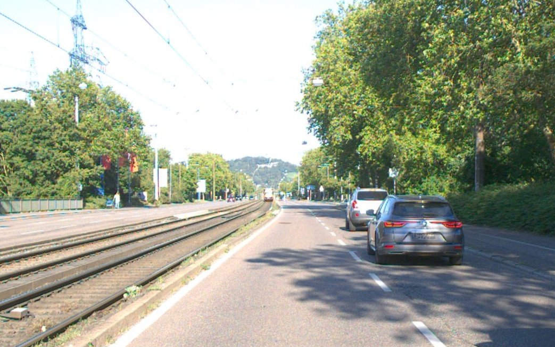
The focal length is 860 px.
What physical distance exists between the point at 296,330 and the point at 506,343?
226cm

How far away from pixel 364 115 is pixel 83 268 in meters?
60.6

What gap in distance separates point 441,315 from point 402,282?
3716mm

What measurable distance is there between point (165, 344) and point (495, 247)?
1606 centimetres

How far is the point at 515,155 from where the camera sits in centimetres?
4149

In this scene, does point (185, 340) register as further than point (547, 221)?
No

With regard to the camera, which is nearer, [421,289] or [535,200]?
[421,289]

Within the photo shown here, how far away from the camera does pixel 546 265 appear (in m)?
17.4

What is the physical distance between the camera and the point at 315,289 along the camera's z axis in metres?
13.4

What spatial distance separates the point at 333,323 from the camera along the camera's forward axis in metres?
10.0

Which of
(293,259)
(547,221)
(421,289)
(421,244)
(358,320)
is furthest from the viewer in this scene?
(547,221)

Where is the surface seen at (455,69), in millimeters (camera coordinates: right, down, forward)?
(7233, -4049, 34747)

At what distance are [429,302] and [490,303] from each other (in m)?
0.85

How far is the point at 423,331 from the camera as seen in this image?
9.41 meters

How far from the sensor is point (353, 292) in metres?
13.0

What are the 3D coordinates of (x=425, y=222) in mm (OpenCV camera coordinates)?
(2909, 910, 16697)

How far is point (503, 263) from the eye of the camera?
61.0 feet

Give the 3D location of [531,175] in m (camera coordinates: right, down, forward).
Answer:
(12.05, 0.09, 40.30)

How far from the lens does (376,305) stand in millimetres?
11525

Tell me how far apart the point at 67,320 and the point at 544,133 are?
27633mm

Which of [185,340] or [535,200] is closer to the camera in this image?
[185,340]

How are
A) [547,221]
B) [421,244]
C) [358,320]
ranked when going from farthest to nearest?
[547,221] > [421,244] > [358,320]

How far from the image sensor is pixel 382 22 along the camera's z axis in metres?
51.4
